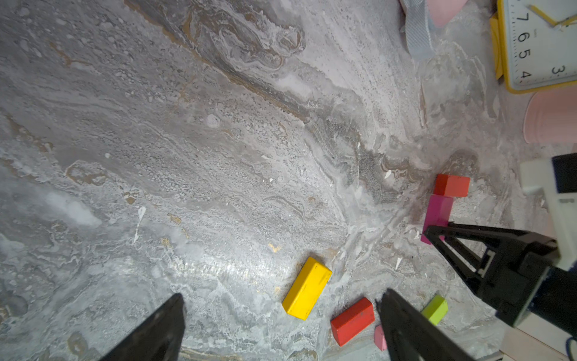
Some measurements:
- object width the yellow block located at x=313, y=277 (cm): 3
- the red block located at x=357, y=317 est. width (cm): 3
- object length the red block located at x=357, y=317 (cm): 6
